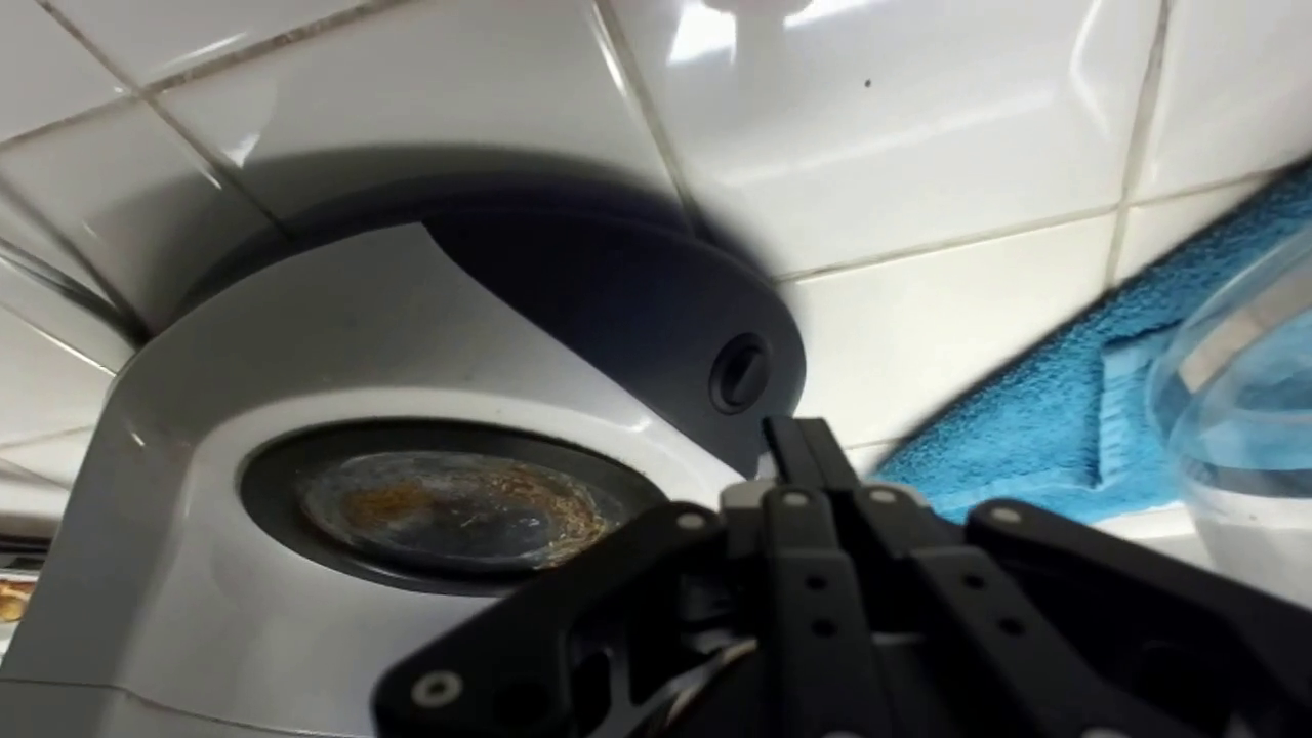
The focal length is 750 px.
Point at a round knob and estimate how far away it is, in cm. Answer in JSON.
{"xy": [741, 373], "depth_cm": 21.4}
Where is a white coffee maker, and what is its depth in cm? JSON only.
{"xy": [338, 318], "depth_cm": 19.1}
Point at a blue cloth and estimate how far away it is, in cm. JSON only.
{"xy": [1035, 431], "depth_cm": 27.5}
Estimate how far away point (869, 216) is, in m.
0.206
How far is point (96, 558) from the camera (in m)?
0.208
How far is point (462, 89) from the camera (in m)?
0.174
